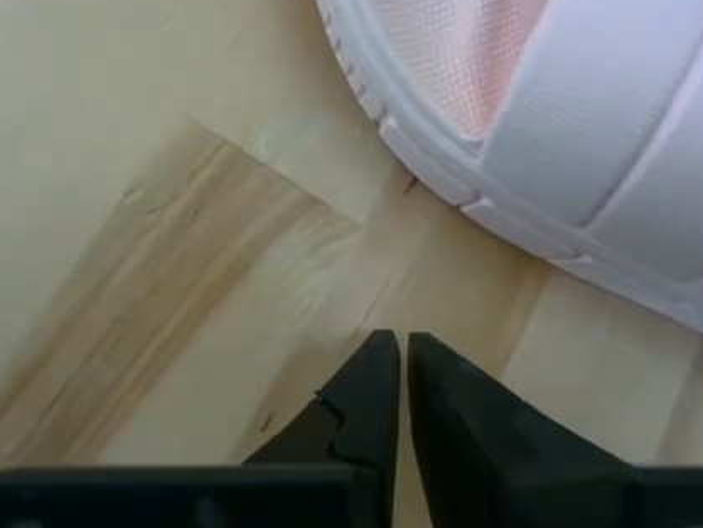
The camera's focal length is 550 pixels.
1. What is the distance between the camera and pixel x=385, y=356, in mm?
91 millimeters
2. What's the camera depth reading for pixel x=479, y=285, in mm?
121 millimeters
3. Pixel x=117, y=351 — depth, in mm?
104 millimeters
